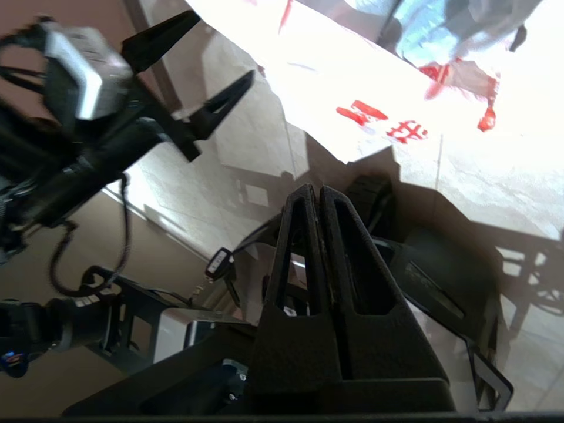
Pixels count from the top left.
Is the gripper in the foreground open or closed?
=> The gripper appears closed, with its two fingers together.
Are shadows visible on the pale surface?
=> Yes, they are visible.
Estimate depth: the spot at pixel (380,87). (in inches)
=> Its depth is about 11.5 in.
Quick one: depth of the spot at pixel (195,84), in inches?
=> I'd say 33.3 in.
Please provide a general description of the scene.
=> A black gripper extends into the centre of the view over a pale, tile-like surface, with another dark robotic mechanism blurred at the left. White and translucent plastic-like material with red markings lies along the top, and dark shadows fall across the surface.
